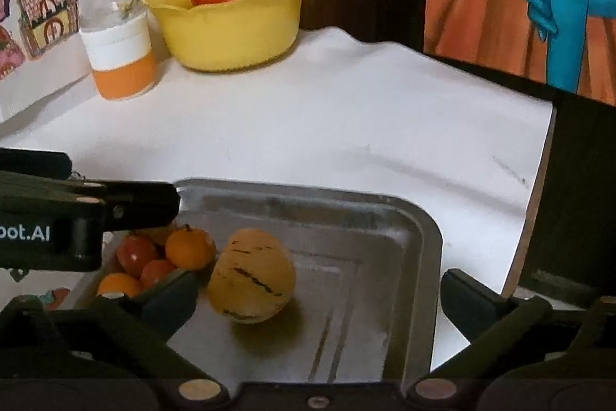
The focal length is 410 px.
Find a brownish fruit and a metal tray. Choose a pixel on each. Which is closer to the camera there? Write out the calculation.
Brownish fruit: at (252, 282), depth ≈ 17.7 cm
Metal tray: at (360, 314), depth ≈ 19.7 cm
Depths: 17.7 < 19.7
Answer: brownish fruit
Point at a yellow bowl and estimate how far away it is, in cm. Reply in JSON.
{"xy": [246, 32], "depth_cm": 41.2}
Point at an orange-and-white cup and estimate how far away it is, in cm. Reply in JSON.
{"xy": [117, 46], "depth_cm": 38.3}
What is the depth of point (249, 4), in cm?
38.3
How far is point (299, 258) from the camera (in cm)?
23.2
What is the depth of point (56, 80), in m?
0.39
